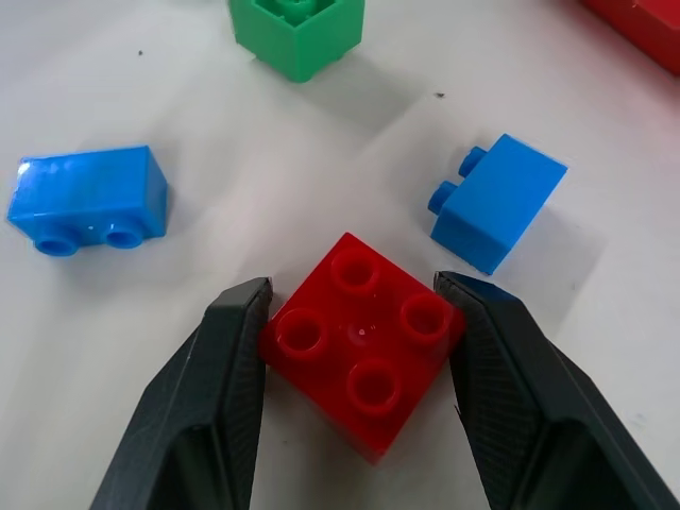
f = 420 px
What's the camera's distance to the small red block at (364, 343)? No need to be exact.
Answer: approx. 0.08 m
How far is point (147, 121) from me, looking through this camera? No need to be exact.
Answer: approx. 0.14 m
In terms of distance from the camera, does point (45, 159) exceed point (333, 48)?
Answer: no
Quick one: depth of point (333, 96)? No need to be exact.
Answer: approx. 0.15 m
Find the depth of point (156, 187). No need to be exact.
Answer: approx. 0.11 m
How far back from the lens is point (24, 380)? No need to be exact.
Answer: approx. 0.10 m
